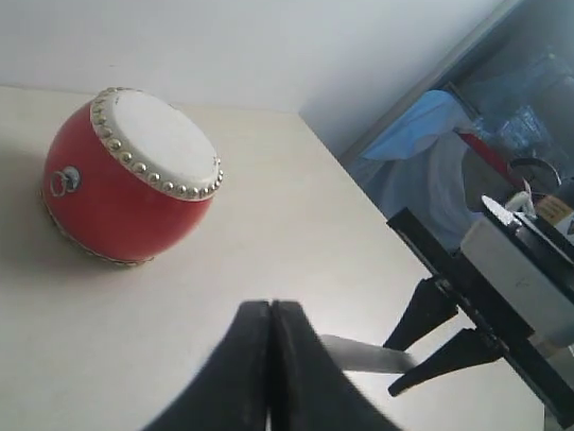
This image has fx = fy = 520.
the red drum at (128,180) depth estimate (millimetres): 382
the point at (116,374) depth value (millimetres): 378
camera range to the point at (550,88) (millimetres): 1458
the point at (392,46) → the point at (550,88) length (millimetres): 630
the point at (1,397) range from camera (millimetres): 313
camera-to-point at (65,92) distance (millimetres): 565
